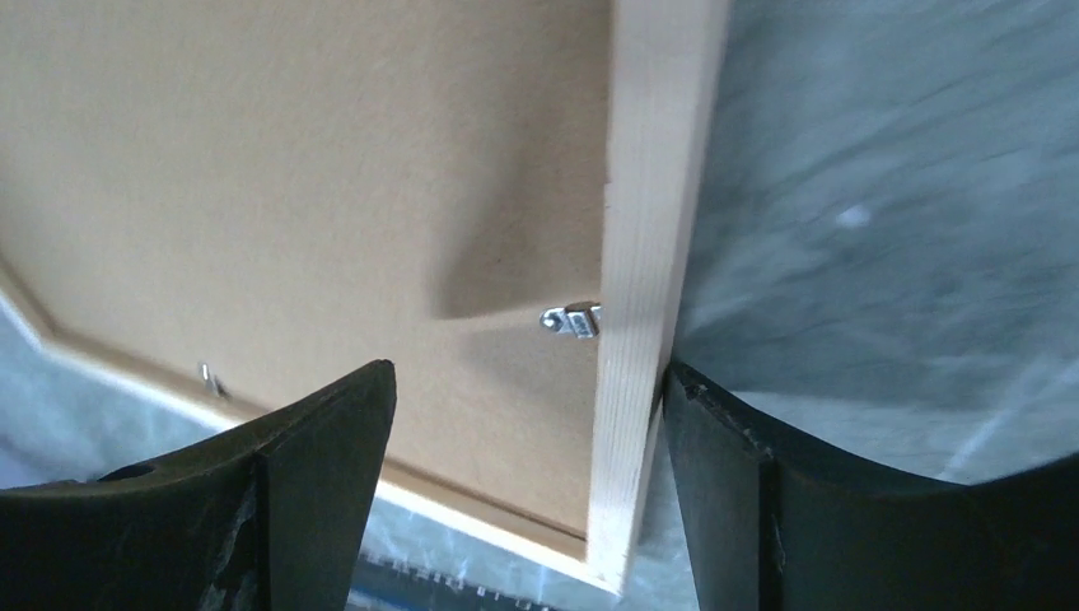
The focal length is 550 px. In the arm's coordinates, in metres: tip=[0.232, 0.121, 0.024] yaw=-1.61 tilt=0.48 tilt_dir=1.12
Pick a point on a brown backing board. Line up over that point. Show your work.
Brown backing board: at (302, 175)
Spot straight below the gripper: (548, 344)
Error right in the image ~ -0.077 m
Error up in the image ~ 0.037 m
Image right, in the arm's axes = (cos(yaw), sin(yaw)) = (cos(-1.61), sin(-1.61)) = (-0.039, -0.999)
Image up, in the arm's axes = (-sin(yaw), cos(yaw)) = (0.999, -0.039)
Move = error right * image right + error up * image up = -0.077 * (-0.039, -0.999) + 0.037 * (0.999, -0.039) = (0.040, 0.075) m
New position = tip + move = (0.232, 0.121) + (0.040, 0.075) = (0.272, 0.196) m
Length of the move = sqrt(0.040**2 + 0.075**2) = 0.085 m
Lined up to begin with (within 0.02 m)? 0.085 >= 0.02, so no
